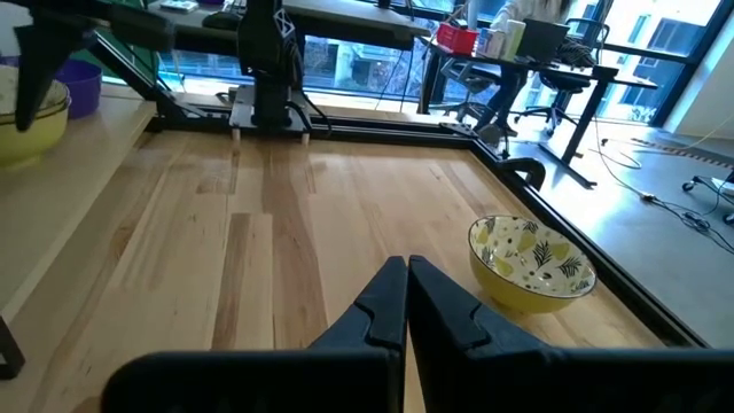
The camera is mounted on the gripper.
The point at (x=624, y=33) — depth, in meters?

3.78

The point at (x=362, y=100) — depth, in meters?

3.40

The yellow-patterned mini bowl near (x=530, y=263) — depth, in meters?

0.40

